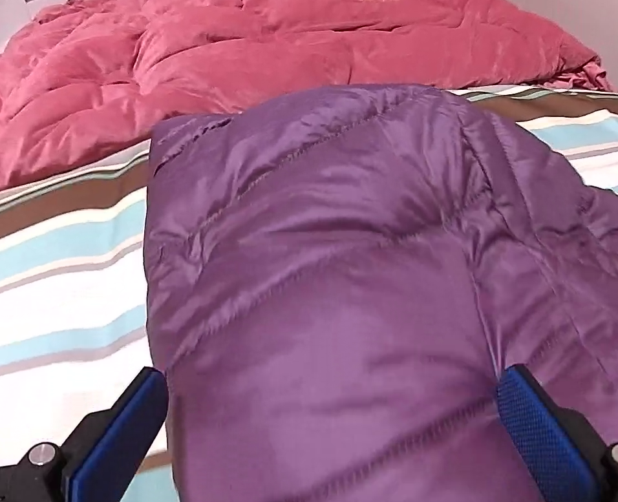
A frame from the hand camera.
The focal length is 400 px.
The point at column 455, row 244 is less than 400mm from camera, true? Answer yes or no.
Yes
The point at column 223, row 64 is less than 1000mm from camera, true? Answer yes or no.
Yes
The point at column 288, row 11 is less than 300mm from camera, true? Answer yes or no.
No
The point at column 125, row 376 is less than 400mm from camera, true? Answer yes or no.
Yes
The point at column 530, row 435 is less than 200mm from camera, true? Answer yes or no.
Yes
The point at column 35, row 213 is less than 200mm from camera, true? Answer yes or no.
No
